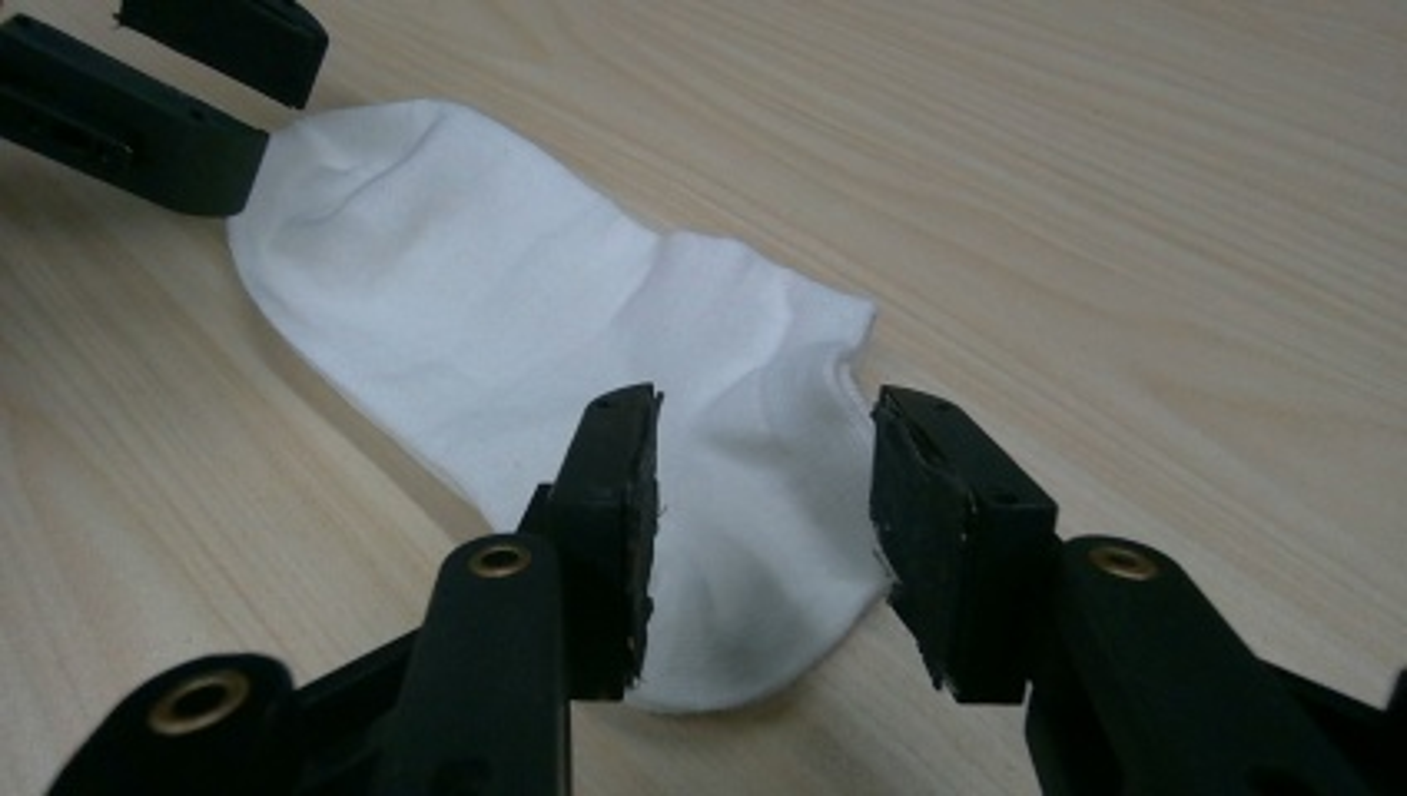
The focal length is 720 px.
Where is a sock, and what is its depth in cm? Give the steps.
Pixel: (549, 349)
Edge pixels: (452, 486), (712, 240)
Span in pixels = √((712 - 452)² + (486 - 240)²) = 358 px
True span ≈ 7.8 cm
Distance from the camera = focal length × true span / span in pixels = 720 × 7.8 / 358 = 15.7 cm
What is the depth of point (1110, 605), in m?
0.062
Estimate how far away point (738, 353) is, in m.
0.147
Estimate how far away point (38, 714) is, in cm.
12.6
